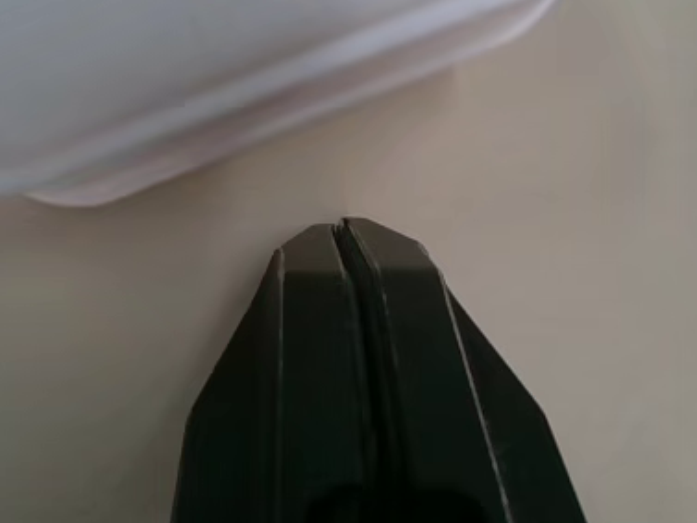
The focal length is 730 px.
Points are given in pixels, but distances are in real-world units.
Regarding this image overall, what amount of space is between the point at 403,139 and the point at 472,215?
0.046ft

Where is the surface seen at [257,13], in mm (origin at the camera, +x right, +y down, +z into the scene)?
(-10, -27, 77)

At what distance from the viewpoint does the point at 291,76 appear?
8.0cm

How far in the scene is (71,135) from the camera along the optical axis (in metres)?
0.075

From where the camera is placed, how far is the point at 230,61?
0.252 feet

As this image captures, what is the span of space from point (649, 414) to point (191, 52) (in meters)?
0.075

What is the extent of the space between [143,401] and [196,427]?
3.0 cm

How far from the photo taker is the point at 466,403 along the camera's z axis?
63mm

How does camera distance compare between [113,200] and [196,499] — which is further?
[113,200]

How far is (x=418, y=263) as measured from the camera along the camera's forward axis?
0.249 feet

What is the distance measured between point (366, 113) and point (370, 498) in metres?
0.057

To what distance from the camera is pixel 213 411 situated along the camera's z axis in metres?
0.063

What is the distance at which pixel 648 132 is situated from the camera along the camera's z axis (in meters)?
0.112

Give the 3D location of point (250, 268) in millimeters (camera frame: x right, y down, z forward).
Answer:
(-13, 1, 95)

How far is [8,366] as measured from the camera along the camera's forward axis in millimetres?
89

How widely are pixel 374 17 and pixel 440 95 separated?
0.085ft

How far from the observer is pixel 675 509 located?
3.85 inches

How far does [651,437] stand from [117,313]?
0.233 ft

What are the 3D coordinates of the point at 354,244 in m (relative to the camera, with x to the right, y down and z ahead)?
(0.000, -0.002, 0.077)

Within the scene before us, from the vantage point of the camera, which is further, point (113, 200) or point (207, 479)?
point (113, 200)
